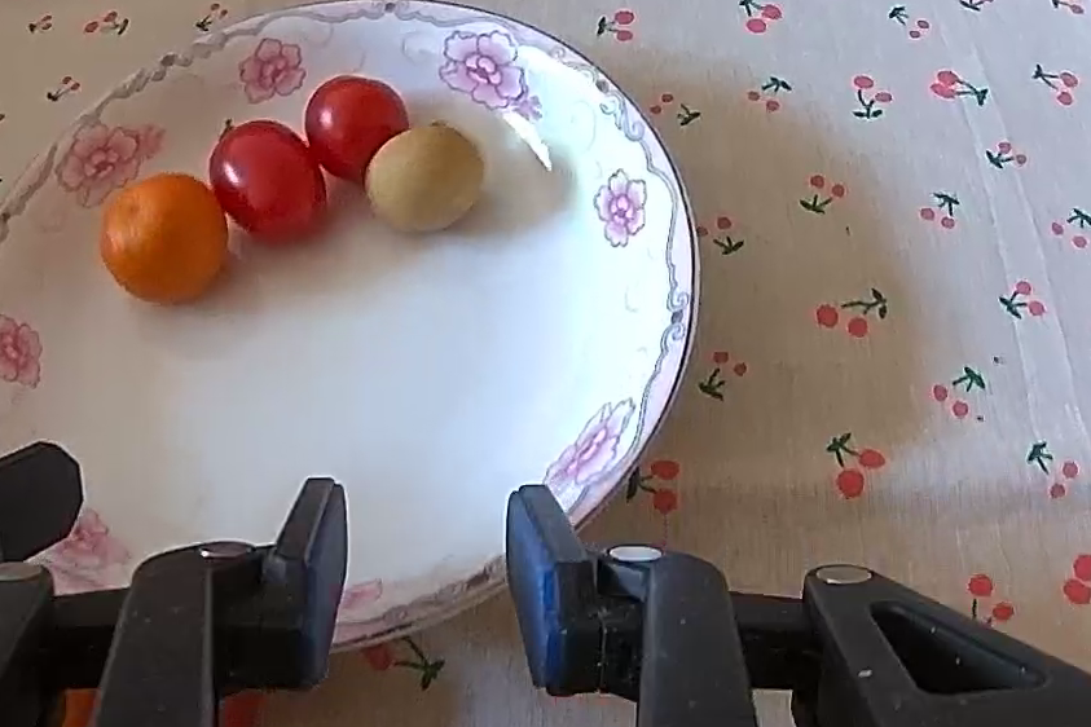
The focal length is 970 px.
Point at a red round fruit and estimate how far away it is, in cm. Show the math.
Pixel: (350, 115)
Edge pixels: (317, 161), (382, 84)
Size in the image = sqrt((382 - 317)**2 + (161 - 84)**2) = 101 px
Physical size ~ 2.7 cm
Depth = focal length * physical size / size in the image = 970 * 2.7 / 101 = 25.9 cm
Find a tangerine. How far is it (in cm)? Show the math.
Pixel: (163, 227)
Edge pixels: (163, 173), (163, 303)
Size in the image = 303 - 173 = 130 px
Physical size ~ 3.4 cm
Depth = focal length * physical size / size in the image = 970 * 3.4 / 130 = 25.4 cm
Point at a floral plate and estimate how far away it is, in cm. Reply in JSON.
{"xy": [429, 373], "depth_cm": 23.4}
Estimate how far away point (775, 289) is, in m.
0.235
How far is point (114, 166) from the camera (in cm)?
27.2
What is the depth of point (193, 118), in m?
0.280
